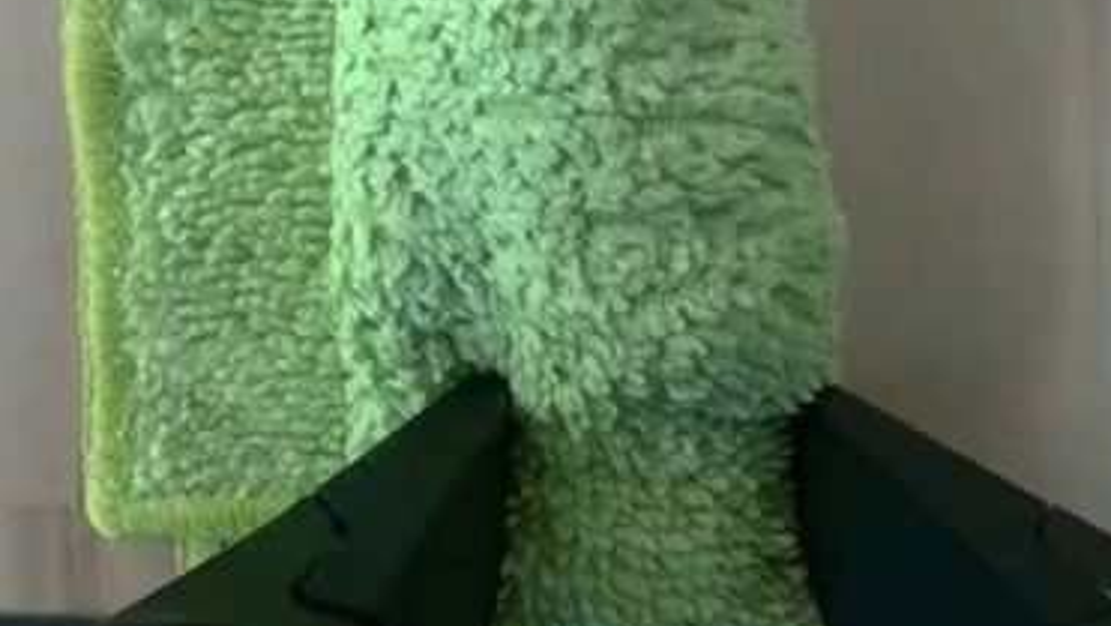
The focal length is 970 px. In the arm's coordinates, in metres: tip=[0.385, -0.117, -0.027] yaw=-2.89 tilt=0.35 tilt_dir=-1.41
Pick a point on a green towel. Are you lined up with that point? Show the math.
Green towel: pixel (585, 106)
Going straight down, the gripper lands at: (666, 431)
Offset right in the image: about -0.010 m
Offset up in the image: about 0.034 m
Image right, in the arm's axes = (cos(yaw), sin(yaw)) = (cos(-2.89), sin(-2.89)) = (-0.969, -0.249)
Image up, in the arm's axes = (-sin(yaw), cos(yaw)) = (0.249, -0.969)
Move = offset right * image right + offset up * image up = -0.010 * (-0.969, -0.249) + 0.034 * (0.249, -0.969) = (0.018, -0.030) m
Goal = tip + move = (0.385, -0.117) + (0.018, -0.030) = (0.403, -0.147) m
Distance to move = sqrt(0.018^2 + (-0.030)^2) = 0.035 m
Lined up (within 0.02 m)? 0.035 >= 0.02, so no
